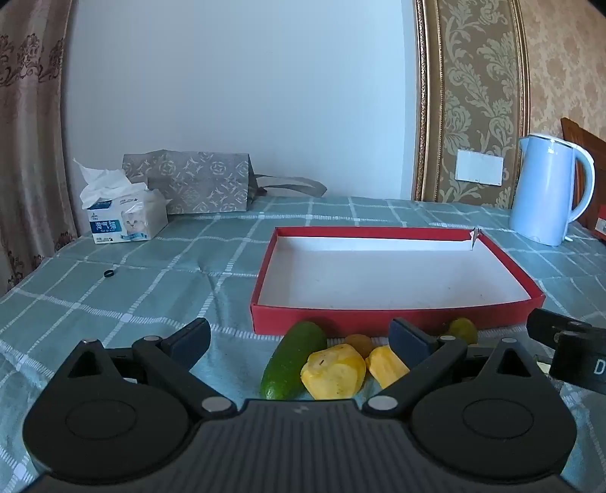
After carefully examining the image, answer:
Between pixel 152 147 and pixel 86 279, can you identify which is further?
pixel 152 147

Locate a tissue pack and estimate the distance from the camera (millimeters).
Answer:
[123,216], 416 millimeters

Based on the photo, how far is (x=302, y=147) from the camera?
799 mm

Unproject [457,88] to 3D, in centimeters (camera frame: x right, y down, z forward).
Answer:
(44.1, -46.0, 60.6)

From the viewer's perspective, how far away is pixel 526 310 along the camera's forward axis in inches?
9.16

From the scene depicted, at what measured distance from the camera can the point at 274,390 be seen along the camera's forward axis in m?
0.17

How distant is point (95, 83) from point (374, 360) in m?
1.18

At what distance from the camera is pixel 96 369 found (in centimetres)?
7.2

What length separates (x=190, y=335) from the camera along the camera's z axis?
11.2 cm

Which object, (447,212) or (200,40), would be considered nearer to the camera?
(447,212)

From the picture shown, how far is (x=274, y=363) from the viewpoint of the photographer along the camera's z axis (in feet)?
0.61

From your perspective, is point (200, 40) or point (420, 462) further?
point (200, 40)

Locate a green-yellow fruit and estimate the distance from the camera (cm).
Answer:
[464,330], 20.6 cm

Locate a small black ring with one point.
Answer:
(109,273)

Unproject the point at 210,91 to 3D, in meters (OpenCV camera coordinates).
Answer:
(-0.274, -0.491, 0.731)

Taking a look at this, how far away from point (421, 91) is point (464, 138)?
0.605 feet

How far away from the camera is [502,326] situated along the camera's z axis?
0.24 m

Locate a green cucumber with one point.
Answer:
(292,358)

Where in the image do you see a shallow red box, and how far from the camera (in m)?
(392, 278), 0.334 m

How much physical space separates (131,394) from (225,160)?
529 millimetres

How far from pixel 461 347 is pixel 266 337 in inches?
7.62

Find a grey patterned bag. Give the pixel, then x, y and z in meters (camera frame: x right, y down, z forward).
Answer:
[197,182], at (-0.208, -0.142, 0.536)

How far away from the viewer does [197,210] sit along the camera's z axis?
21.30 inches
